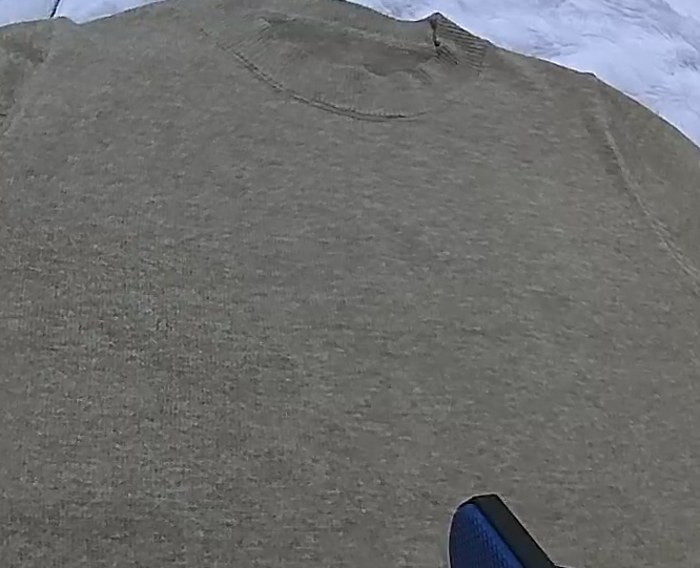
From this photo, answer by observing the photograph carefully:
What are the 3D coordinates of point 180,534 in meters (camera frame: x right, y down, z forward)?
(-0.052, 0.081, 0.192)

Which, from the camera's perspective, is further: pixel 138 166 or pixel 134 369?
pixel 138 166

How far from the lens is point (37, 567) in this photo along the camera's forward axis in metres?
0.17

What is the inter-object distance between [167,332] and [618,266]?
0.22 meters

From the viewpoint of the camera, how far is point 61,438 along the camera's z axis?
19.8cm

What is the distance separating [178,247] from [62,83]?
11.3cm

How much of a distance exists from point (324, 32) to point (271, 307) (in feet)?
0.60

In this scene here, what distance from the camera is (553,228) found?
0.31m

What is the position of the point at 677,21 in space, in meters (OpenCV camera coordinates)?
(0.287, -0.213, 0.463)

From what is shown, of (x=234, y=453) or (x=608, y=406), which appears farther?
(x=608, y=406)

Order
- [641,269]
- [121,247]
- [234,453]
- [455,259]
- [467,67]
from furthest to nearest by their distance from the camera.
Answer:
[467,67]
[641,269]
[455,259]
[121,247]
[234,453]

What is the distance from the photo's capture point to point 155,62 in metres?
0.30

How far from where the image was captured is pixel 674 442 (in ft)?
0.85

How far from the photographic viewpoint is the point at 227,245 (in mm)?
258

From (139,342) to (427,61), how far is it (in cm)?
24.4

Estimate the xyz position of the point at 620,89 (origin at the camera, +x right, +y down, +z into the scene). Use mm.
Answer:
(192, -130, 406)

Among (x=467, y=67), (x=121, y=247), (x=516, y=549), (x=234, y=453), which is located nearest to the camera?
(x=516, y=549)

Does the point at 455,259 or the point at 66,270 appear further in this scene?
the point at 455,259

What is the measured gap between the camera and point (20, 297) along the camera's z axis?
0.722 ft

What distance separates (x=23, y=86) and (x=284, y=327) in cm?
17.6

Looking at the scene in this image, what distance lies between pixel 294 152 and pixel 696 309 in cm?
22.2

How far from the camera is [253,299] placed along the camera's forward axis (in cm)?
24.7

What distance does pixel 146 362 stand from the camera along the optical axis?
0.22m
